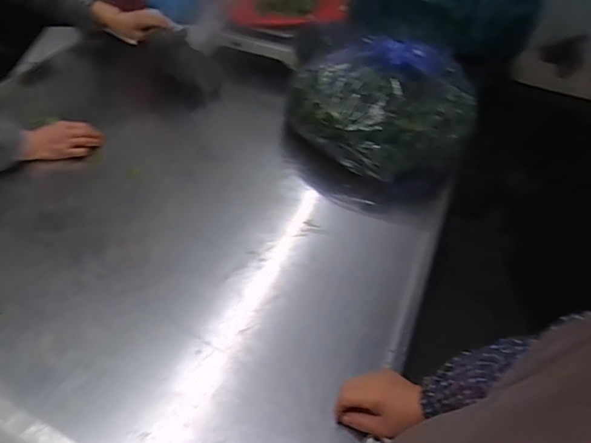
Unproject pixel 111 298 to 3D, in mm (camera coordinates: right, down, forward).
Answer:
(-300, 125, 687)

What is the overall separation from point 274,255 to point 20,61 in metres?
1.286

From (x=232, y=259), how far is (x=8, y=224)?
451 mm

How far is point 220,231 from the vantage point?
0.780 meters

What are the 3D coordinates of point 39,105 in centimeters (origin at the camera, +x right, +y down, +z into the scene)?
(-88.6, -40.0, 145.1)

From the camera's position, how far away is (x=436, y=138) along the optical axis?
0.856 meters

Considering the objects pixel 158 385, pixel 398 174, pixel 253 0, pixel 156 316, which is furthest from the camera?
pixel 253 0

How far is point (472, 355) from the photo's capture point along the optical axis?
504 millimetres

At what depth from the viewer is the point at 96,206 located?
850 mm

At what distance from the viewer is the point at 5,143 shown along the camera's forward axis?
2.745ft

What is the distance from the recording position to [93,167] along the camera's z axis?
94.1 centimetres

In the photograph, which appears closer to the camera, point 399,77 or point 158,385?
point 158,385

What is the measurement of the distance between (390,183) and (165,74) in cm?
67.2

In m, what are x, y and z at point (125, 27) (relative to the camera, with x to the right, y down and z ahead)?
(-0.417, -0.476, 1.030)

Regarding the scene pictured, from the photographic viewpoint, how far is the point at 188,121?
1.201 m

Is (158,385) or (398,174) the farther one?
(398,174)

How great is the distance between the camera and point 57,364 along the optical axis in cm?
60.5

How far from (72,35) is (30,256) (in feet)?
3.108

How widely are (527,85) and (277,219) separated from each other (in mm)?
1505

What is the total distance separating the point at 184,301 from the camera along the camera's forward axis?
68.5 centimetres

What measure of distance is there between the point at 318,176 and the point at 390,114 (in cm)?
26.0

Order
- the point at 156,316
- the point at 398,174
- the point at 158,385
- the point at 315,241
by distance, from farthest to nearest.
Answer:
the point at 398,174 → the point at 315,241 → the point at 156,316 → the point at 158,385

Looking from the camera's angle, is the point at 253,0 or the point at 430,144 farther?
the point at 253,0
